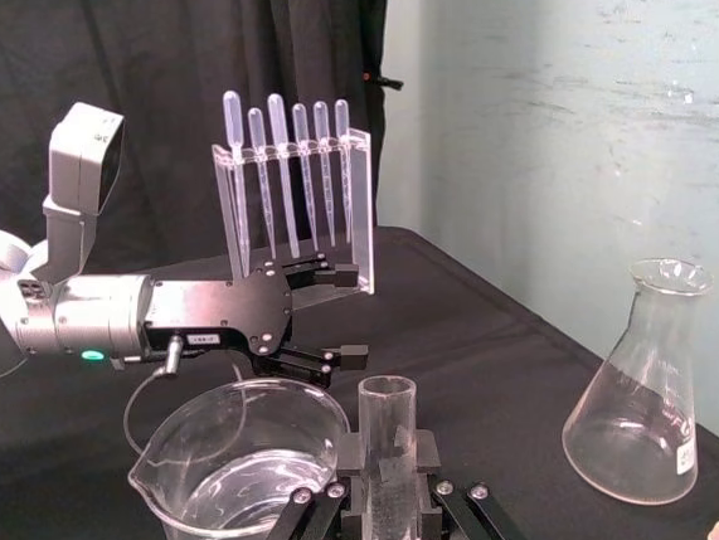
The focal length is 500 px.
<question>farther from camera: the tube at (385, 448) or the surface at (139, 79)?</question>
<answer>I think the surface at (139, 79).</answer>
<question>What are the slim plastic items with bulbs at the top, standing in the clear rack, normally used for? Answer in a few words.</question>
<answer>Transferring small amounts of liquid</answer>
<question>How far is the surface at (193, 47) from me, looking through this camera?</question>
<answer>Roughly 1.006 m from the viewpoint.</answer>
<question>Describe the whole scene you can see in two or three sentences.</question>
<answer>My gripper is holding a clear cylindrical vessel, with a wide clear container with a pouring lip to its left and a conical flask to the right. Another robot arm reaches in from the left, near a clear rack holding six plastic pipettes. A dark curtain hangs at the back, and a pale bluish wall is on the right.</answer>
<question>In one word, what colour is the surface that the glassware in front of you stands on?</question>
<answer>Black</answer>
